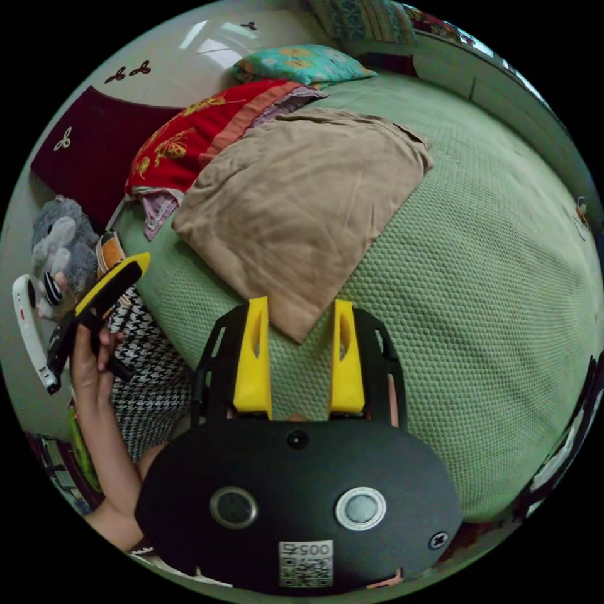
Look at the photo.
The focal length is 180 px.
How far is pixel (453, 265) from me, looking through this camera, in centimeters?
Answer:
approximately 12.8 centimeters
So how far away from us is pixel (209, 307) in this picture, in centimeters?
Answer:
approximately 19.1 centimeters
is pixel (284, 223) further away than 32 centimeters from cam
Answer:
no
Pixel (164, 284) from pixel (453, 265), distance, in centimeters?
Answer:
approximately 36.4 centimeters
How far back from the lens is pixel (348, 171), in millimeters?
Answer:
approximately 149 millimeters
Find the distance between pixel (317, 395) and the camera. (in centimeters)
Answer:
approximately 15.0 centimeters
